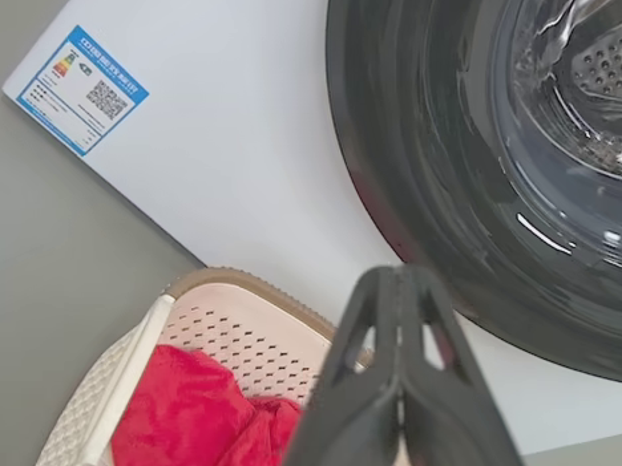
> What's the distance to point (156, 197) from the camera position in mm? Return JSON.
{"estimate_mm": 591}
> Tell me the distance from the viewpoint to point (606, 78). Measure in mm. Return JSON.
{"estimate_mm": 422}
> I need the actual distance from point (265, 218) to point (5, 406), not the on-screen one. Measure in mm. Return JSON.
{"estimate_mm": 232}
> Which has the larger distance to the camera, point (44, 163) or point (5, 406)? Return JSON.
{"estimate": "point (44, 163)"}
